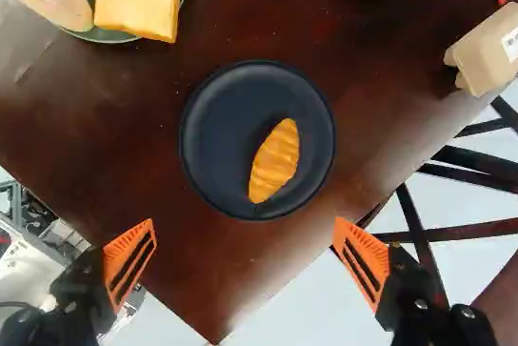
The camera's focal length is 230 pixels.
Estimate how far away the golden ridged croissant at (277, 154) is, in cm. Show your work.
Physical span ≈ 13.1 cm
Opposite edges: (266, 199), (286, 120)
Span in pixels = √((286 − 266)² + (199 − 120)²) = 81 px
Distance from the camera = focal length × physical span ÷ span in pixels = 230 × 13.1 ÷ 81 = 37.2 cm
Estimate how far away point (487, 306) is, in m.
0.343
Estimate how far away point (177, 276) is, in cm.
41.8
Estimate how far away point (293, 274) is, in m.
0.432
